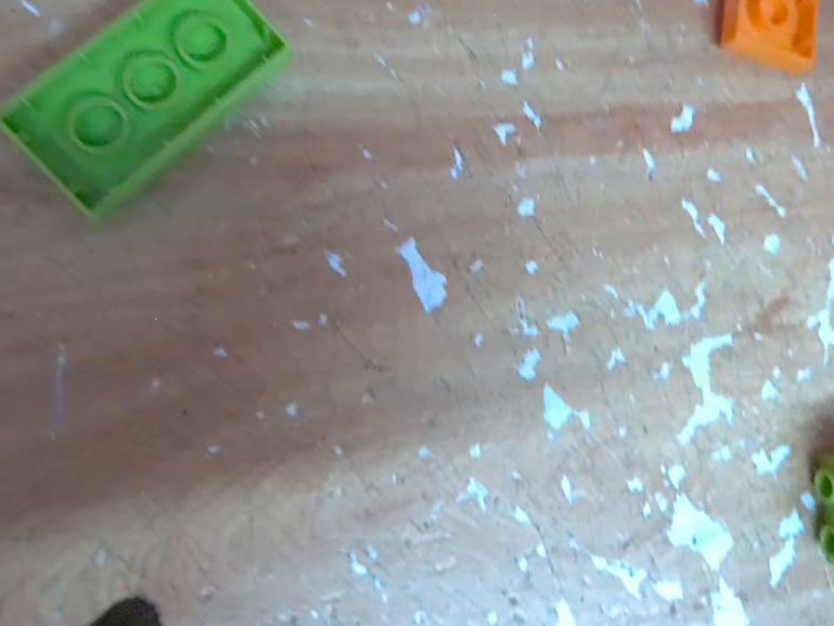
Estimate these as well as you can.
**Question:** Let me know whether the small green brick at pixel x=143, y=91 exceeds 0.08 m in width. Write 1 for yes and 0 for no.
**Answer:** 0

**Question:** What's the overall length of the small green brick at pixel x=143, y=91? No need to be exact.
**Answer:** 0.06 m.

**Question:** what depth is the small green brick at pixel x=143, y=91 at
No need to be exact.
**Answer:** 0.19 m.

